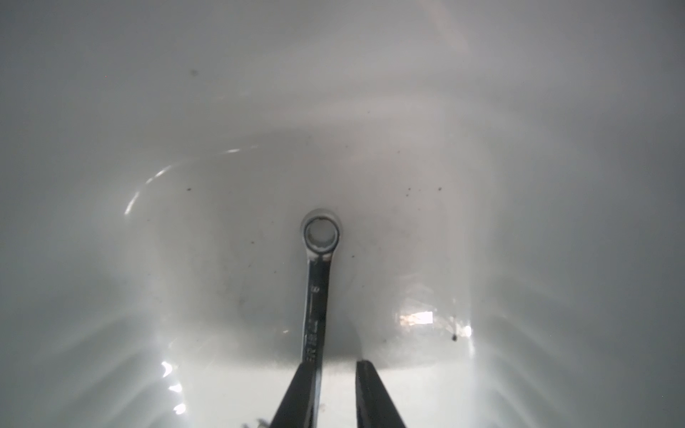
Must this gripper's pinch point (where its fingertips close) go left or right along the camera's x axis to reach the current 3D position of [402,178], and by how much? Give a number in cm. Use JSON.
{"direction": "right", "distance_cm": 2.2}

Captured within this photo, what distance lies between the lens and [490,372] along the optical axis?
0.100m

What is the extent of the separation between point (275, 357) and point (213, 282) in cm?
4.0

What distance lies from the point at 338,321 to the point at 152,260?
0.076 meters

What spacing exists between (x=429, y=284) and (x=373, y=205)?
0.119 feet

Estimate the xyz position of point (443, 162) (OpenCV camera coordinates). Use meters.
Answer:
(0.035, -0.019, 0.078)

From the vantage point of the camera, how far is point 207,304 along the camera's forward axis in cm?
9.8

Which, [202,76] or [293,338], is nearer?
[202,76]

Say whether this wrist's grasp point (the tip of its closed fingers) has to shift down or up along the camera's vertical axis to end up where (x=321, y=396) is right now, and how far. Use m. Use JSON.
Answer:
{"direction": "down", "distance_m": 0.021}

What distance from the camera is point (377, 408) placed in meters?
0.067

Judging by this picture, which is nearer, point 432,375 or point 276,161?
point 276,161

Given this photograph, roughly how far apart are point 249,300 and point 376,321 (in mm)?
52

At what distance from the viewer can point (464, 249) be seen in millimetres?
87

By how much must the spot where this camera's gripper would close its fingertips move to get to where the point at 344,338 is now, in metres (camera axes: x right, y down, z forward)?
(0.003, -0.006, 0.004)

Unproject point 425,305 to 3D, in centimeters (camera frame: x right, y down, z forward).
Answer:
(3.5, 3.0, 9.4)

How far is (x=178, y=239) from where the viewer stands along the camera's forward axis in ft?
0.296

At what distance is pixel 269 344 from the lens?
102 mm

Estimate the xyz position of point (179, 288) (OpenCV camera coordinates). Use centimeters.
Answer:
(-6.3, 2.4, 9.6)

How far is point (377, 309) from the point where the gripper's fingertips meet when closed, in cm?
2.5

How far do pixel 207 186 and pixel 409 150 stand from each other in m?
0.070

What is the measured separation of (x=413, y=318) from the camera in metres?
0.096

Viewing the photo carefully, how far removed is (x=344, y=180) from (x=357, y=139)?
13 mm

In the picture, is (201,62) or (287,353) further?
(287,353)

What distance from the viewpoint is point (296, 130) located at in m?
0.078

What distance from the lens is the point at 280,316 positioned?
9.9cm
